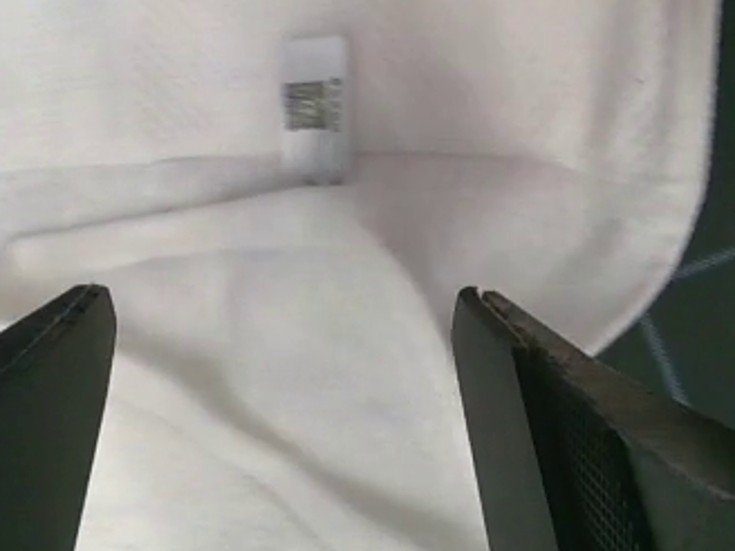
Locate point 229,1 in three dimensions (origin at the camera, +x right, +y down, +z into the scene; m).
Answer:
(-0.046, -0.091, 0.283)

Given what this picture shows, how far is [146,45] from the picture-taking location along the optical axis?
0.962ft

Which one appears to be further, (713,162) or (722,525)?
(713,162)

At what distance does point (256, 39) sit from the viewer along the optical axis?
283mm

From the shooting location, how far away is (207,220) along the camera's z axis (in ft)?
0.983

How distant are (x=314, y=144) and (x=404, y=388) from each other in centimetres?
8.4

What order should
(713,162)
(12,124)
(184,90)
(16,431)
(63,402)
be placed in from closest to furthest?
(16,431) < (63,402) < (713,162) < (184,90) < (12,124)

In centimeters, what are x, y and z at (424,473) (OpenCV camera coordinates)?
(1.7, 6.2, 28.5)

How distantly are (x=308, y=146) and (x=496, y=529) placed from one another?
0.579ft

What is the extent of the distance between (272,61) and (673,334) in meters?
0.150

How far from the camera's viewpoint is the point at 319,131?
28.4cm

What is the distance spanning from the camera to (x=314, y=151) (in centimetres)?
28.5

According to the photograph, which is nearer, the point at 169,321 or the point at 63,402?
the point at 63,402

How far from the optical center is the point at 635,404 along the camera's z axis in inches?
4.08

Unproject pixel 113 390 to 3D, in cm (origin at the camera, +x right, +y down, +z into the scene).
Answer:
(-9.5, 4.3, 32.4)

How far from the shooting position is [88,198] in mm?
312

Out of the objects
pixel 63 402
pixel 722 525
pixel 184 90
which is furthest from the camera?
pixel 184 90

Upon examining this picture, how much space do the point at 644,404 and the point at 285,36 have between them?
207mm

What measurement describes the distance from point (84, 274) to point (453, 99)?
5.91 inches

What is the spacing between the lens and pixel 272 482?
313mm

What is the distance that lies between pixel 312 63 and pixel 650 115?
0.342ft

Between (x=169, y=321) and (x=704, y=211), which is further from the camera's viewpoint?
(x=169, y=321)

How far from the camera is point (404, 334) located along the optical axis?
28.4cm
